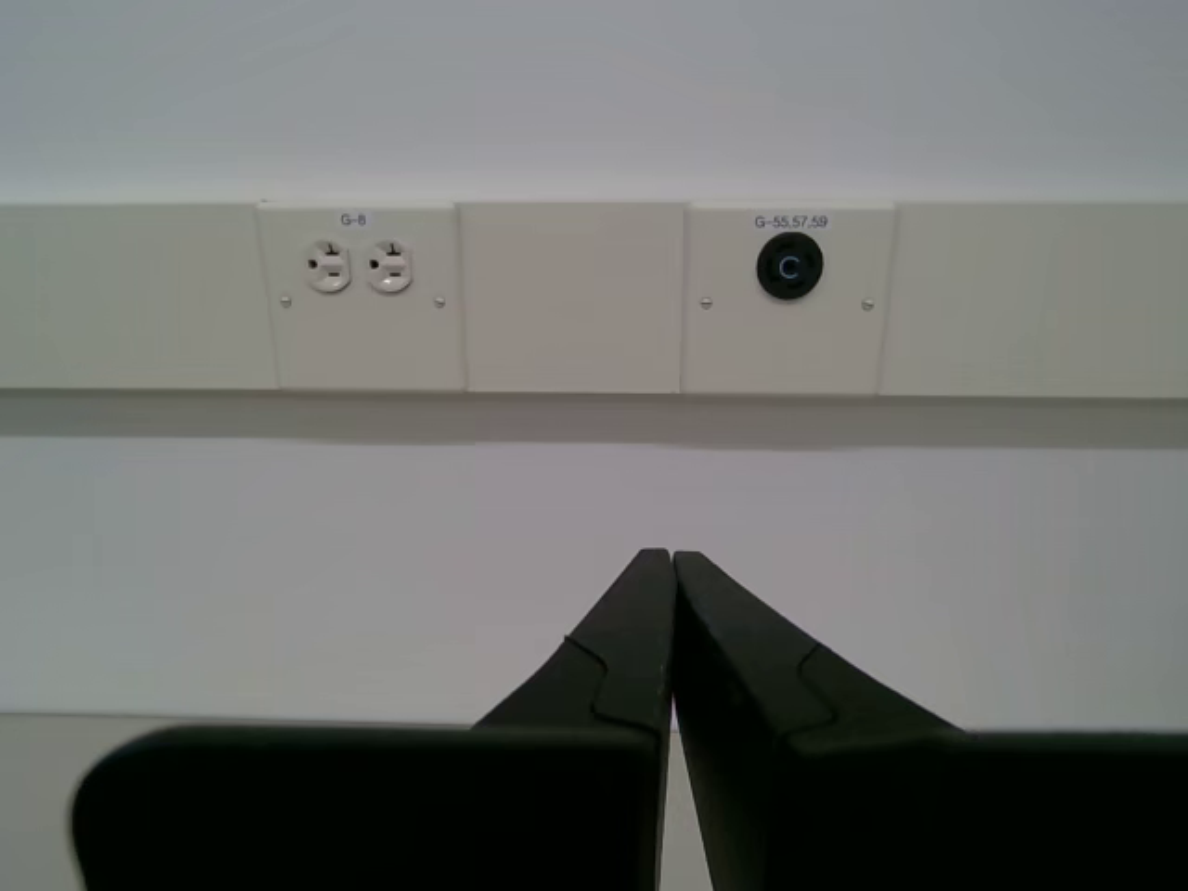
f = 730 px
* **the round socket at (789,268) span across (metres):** 0.04
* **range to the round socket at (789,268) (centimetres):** 42
